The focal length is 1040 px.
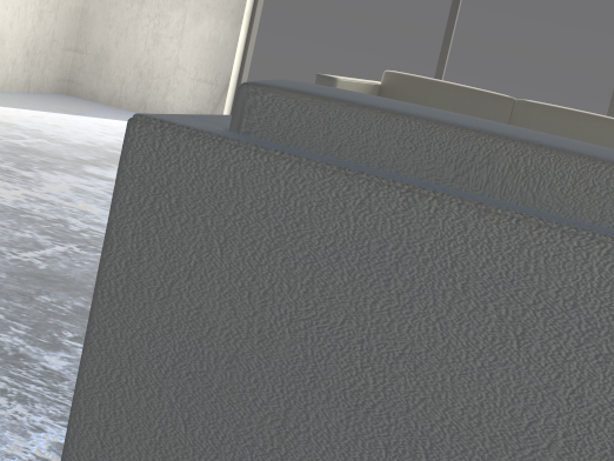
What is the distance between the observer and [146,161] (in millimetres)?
1067

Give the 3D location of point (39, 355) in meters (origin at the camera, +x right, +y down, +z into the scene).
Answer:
(-0.52, 0.24, 2.03)

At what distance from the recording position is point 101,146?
500cm

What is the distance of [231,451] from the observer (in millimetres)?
1064

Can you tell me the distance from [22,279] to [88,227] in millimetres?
719

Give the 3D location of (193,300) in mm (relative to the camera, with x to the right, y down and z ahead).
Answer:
(-116, 71, 1062)

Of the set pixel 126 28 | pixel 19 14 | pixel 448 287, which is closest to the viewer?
pixel 448 287

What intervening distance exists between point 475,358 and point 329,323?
14 centimetres

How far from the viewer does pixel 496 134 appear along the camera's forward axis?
3.33 ft

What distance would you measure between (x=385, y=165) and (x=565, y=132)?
333 centimetres

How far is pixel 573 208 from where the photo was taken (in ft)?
3.25

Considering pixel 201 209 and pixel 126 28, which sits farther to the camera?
pixel 126 28

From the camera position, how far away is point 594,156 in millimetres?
987

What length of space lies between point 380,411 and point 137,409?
26 cm

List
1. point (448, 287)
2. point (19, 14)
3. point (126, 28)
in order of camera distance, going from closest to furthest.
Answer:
point (448, 287), point (19, 14), point (126, 28)

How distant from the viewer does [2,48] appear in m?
6.29

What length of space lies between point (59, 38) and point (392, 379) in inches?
245

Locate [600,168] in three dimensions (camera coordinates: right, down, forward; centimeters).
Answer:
(27, -6, 98)

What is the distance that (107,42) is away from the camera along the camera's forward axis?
691 centimetres

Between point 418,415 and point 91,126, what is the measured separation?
4.90 metres

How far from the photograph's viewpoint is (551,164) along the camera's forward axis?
3.26 feet

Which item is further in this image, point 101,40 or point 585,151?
point 101,40

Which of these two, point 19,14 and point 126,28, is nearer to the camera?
point 19,14
